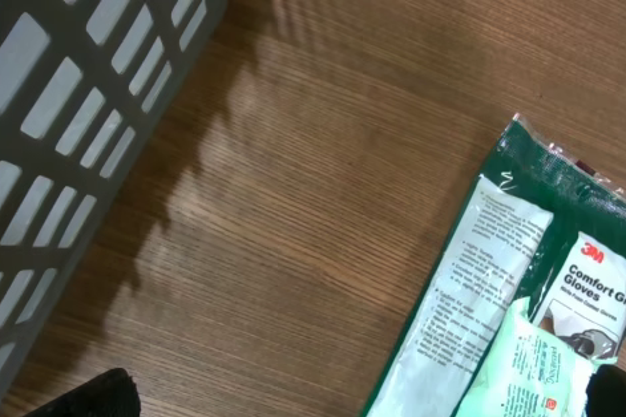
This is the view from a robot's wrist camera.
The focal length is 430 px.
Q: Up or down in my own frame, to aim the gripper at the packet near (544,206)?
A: down
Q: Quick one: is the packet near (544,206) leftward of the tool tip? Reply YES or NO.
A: NO
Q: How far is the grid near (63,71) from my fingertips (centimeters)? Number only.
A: 13.4
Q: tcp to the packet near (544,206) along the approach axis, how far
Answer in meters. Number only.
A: 0.183
